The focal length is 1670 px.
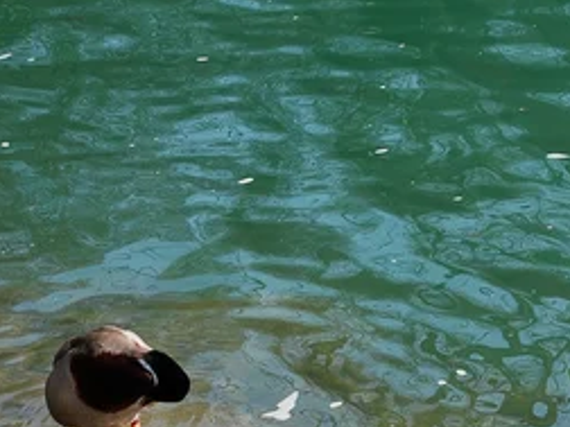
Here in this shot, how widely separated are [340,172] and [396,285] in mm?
2153

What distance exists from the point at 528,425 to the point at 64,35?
8.71m

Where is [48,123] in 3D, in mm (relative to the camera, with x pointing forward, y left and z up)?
(15080, 2135, 816)

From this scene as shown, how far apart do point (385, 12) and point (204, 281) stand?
6216 millimetres

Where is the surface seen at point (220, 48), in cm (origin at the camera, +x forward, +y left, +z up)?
(1676, 65, 165)

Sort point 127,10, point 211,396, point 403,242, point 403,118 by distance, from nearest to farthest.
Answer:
point 211,396, point 403,242, point 403,118, point 127,10

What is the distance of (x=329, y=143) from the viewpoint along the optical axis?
1437cm

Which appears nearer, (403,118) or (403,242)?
(403,242)

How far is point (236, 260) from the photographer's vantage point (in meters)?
12.3

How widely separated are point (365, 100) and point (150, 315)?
170 inches

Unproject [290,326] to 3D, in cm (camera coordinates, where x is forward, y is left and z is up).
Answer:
(1137, -4, -77)

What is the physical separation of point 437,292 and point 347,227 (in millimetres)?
1326

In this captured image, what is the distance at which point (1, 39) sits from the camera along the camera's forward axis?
1725 centimetres

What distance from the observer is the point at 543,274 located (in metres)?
11.9

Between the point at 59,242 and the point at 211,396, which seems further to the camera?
the point at 59,242

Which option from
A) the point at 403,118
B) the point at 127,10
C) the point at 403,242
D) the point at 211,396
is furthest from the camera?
the point at 127,10

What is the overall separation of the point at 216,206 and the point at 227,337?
2.26 metres

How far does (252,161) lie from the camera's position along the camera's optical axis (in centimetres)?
1413

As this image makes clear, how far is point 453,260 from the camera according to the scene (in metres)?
12.2

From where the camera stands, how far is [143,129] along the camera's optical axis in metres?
14.9

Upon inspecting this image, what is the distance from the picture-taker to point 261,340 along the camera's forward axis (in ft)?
36.7

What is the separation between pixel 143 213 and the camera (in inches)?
521

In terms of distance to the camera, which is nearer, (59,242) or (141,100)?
(59,242)
